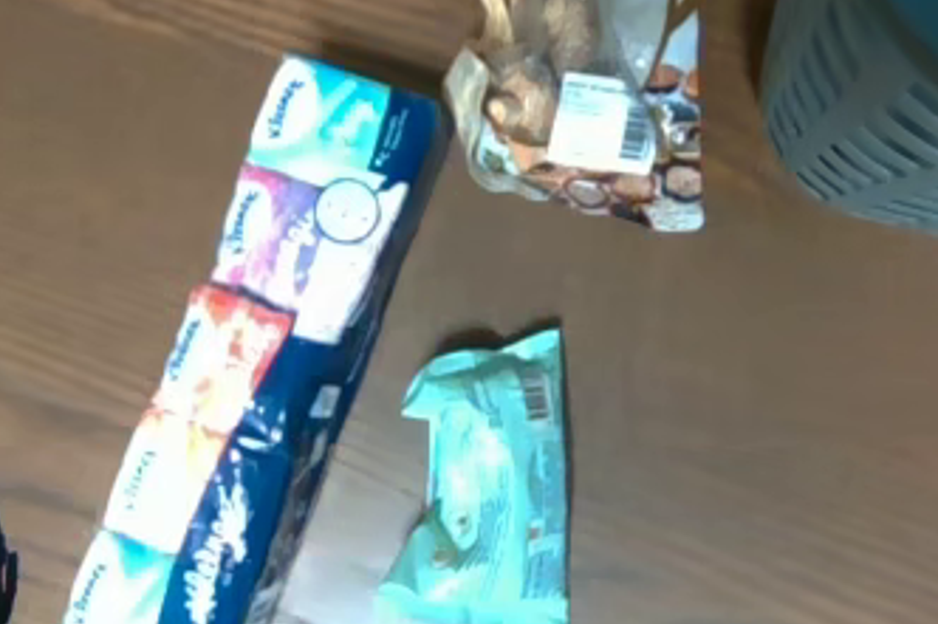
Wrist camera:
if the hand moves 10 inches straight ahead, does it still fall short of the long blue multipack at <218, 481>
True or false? False
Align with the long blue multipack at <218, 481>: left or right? Left, judging by the image.
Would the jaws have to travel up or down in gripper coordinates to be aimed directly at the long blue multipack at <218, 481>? It's down.
